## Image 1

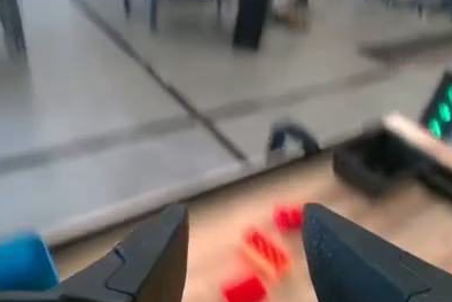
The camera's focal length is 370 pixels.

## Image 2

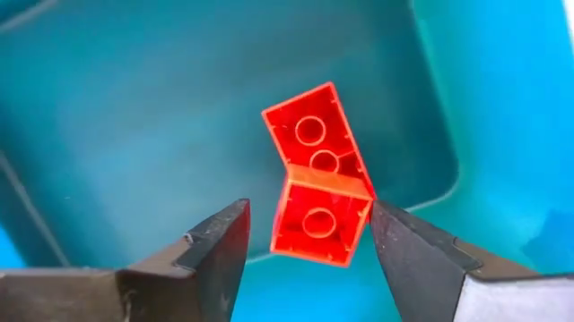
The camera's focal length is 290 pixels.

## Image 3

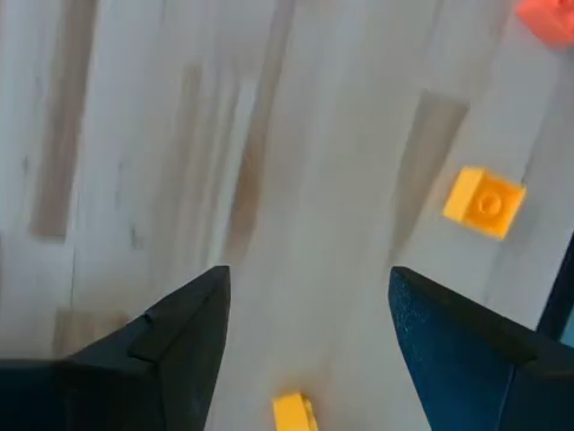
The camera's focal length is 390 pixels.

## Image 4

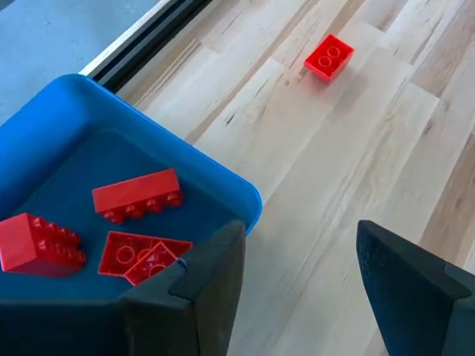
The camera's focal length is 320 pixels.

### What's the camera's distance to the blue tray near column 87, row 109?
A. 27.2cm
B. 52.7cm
A. 27.2cm

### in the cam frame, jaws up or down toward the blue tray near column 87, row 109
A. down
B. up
B. up

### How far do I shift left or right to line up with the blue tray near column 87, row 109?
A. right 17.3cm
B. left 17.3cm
B. left 17.3cm

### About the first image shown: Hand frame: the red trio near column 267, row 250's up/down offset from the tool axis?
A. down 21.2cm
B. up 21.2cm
A. down 21.2cm

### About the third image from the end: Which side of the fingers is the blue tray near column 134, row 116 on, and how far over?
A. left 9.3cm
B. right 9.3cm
A. left 9.3cm

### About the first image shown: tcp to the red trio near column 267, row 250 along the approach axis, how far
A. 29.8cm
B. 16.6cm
A. 29.8cm

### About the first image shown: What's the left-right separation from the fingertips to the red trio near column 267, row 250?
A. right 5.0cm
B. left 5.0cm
A. right 5.0cm

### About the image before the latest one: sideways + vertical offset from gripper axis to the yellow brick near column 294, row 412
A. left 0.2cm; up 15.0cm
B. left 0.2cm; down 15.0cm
B. left 0.2cm; down 15.0cm

